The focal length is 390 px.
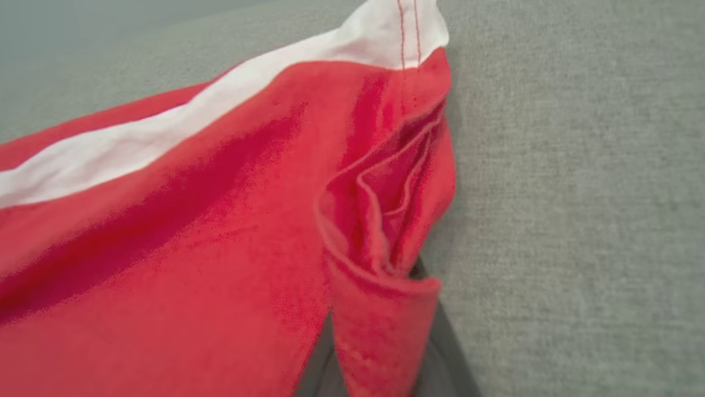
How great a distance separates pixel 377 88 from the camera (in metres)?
0.141

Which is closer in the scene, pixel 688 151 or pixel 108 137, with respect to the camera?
pixel 688 151

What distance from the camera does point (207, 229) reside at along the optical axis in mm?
127

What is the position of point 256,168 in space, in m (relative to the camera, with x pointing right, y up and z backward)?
(-0.032, 0.010, -0.135)

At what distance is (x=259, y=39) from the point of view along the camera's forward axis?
22.3 centimetres

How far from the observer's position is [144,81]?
235 millimetres

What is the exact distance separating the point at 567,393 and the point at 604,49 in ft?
0.377

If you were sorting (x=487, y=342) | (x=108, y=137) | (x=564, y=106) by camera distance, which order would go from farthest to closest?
(x=108, y=137) → (x=564, y=106) → (x=487, y=342)

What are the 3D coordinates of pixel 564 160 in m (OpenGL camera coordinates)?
(0.060, 0.011, -0.110)

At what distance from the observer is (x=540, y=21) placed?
0.498ft

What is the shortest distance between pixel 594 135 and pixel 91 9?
2.546 feet

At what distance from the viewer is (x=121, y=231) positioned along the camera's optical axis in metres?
0.131

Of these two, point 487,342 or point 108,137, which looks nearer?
point 487,342

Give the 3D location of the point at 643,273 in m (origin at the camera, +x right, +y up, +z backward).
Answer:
(0.066, -0.017, -0.085)

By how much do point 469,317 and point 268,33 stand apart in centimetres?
19.4

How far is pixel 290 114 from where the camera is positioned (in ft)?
0.460

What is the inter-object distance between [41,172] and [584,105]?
0.214 m

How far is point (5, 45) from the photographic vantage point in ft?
2.506

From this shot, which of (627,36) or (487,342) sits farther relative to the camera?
(627,36)

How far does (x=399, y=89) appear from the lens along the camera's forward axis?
0.451ft

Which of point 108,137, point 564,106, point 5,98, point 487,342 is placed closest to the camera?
point 487,342

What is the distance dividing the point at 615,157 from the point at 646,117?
0.018m

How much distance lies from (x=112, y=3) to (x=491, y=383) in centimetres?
76.0
